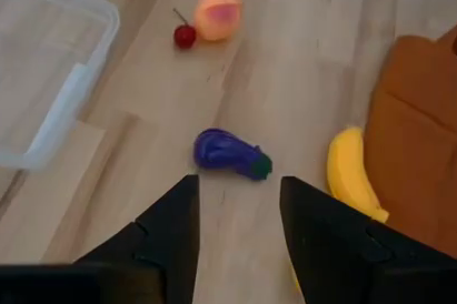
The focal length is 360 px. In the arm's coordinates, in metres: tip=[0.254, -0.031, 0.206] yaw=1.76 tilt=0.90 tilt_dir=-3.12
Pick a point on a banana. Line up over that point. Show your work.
Banana: at (348, 182)
Where the gripper would land: (168, 289)
Gap right in the image ≈ 0.156 m
Gap up in the image ≈ 0.090 m
Image right, in the arm's axes = (cos(yaw), sin(yaw)) = (cos(1.76), sin(1.76)) = (-0.188, 0.982)
Image up, in the arm's axes = (-sin(yaw), cos(yaw)) = (-0.982, -0.188)
Move = gap right × image right + gap up × image up = 0.156 × (-0.188, 0.982) + 0.090 × (-0.982, -0.188) = (-0.118, 0.136) m
Goal = tip + move = (0.254, -0.031) + (-0.118, 0.136) = (0.136, 0.105) m
Distance to move = √((-0.118)² + 0.136²) = 0.180 m
Lined up already (within 0.02 m)? 0.180 ≥ 0.02, so no
